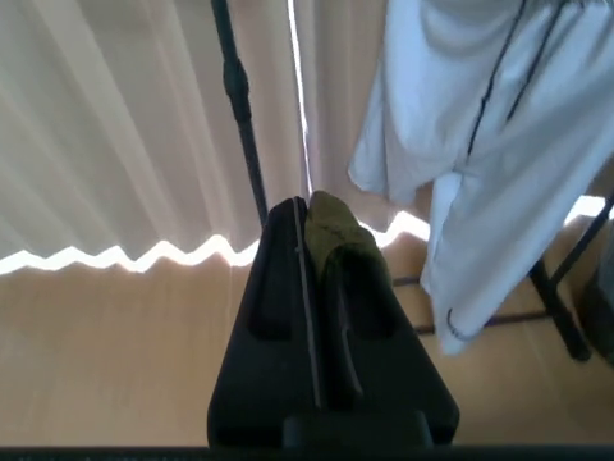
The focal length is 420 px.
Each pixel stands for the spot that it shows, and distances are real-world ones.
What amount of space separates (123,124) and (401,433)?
1.065 m

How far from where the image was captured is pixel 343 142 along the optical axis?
1.074 metres

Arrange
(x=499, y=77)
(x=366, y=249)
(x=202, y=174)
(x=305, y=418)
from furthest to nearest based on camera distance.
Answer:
(x=202, y=174), (x=499, y=77), (x=366, y=249), (x=305, y=418)

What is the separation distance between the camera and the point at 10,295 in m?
1.400

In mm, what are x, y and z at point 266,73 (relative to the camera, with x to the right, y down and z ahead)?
(-88, -336, 897)

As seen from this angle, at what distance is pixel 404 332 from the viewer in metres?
0.088

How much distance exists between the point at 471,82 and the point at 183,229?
3.217 ft

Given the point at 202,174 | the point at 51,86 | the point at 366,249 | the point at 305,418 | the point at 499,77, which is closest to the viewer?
the point at 305,418

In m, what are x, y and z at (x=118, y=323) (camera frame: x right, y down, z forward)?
(-0.604, 0.296, 1.305)

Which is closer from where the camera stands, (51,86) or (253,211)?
(51,86)

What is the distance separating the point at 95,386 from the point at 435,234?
1.034 m

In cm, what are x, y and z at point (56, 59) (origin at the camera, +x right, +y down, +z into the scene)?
(-52.1, -35.6, 83.7)

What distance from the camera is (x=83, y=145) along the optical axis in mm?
1020

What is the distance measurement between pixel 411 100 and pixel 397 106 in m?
0.028

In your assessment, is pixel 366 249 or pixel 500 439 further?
pixel 500 439

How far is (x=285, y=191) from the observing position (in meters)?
1.197

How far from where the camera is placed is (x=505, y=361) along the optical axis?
1.135 meters

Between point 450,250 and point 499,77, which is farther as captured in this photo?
point 450,250

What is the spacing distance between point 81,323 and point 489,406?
3.977ft

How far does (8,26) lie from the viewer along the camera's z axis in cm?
77.2

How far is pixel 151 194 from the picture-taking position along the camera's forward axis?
3.914ft

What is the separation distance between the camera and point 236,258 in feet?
4.625

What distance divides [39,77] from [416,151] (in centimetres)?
79.7
